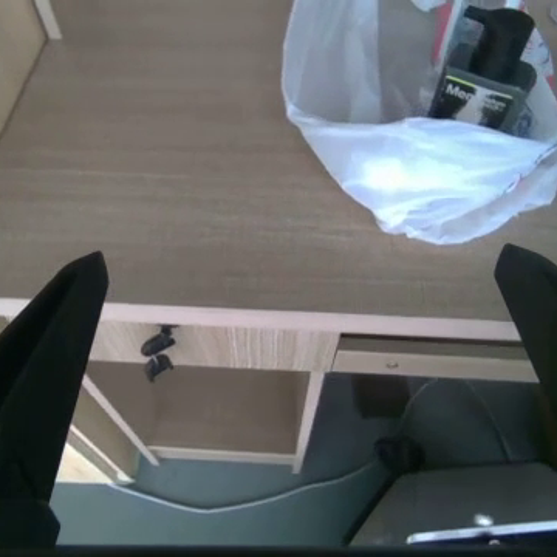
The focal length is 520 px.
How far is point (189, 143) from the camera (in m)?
0.459
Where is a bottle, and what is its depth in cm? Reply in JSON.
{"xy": [488, 78], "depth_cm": 35.7}
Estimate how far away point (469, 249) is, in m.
0.401
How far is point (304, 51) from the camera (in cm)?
46.3
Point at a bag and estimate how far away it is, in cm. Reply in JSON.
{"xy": [443, 175], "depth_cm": 36.2}
